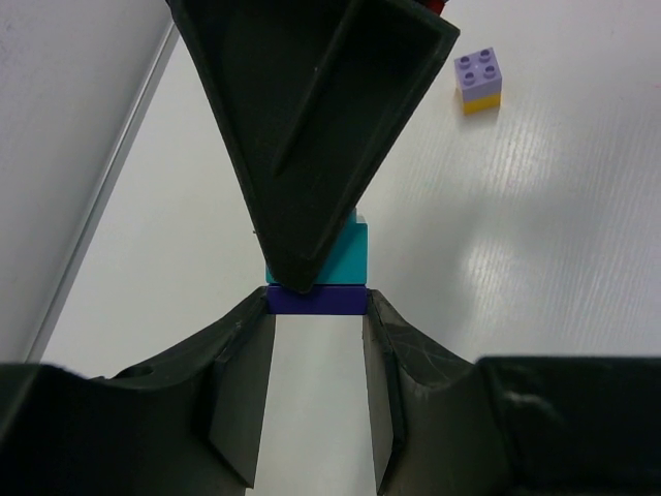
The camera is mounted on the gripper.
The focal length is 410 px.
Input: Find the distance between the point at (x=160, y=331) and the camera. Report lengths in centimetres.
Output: The depth is 41.6 centimetres.
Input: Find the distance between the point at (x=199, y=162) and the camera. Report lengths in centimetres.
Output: The depth is 45.1 centimetres.
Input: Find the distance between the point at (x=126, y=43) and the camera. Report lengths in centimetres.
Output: The depth is 52.2 centimetres.
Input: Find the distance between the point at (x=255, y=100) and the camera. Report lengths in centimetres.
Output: The depth is 10.2 centimetres.
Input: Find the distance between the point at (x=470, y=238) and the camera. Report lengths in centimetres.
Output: The depth is 33.2 centimetres.
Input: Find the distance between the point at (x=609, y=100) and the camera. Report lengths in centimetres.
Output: The depth is 32.0 centimetres.
